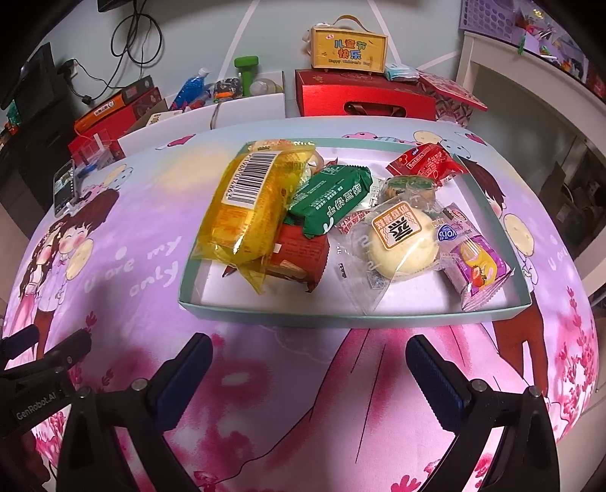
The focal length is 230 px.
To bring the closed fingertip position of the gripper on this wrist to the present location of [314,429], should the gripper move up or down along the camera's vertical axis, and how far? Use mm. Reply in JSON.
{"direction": "down", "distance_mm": 71}

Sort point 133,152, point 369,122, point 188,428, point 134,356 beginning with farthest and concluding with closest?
point 133,152, point 369,122, point 134,356, point 188,428

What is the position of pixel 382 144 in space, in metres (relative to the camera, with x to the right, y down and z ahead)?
(0.099, -0.161, 0.263)

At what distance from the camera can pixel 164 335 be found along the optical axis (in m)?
0.164

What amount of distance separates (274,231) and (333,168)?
0.277 feet

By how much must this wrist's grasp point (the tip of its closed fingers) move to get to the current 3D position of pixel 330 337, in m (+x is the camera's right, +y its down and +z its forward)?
(0.016, 0.015, 0.035)

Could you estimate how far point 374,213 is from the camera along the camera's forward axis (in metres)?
0.168

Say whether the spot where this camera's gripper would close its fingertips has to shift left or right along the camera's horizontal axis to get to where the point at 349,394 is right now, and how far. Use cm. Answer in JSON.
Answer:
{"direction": "right", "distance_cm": 2.8}

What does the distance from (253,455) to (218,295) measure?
0.129m

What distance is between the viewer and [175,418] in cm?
6.3

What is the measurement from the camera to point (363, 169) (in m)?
0.178

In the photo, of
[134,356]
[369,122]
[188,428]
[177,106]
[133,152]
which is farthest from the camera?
[177,106]

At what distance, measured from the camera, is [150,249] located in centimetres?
21.3

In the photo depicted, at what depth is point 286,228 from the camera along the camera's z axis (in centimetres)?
18.1

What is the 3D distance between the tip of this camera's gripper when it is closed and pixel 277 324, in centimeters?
4.4

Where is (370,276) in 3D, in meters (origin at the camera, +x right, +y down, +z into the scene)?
(0.052, 0.007, 0.185)

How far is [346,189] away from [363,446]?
18.6 centimetres

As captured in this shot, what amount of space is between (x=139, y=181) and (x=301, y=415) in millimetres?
394

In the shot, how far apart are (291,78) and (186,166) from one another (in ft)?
1.676

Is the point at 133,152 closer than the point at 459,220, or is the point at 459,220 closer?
the point at 459,220

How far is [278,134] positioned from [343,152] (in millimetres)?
128

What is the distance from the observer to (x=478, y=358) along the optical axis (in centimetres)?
14.0

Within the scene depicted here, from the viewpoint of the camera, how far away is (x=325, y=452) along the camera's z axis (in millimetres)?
117

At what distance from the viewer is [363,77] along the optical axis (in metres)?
0.447

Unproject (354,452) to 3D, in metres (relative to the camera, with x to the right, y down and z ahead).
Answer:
(0.032, 0.122, 0.116)

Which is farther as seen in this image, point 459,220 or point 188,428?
point 459,220
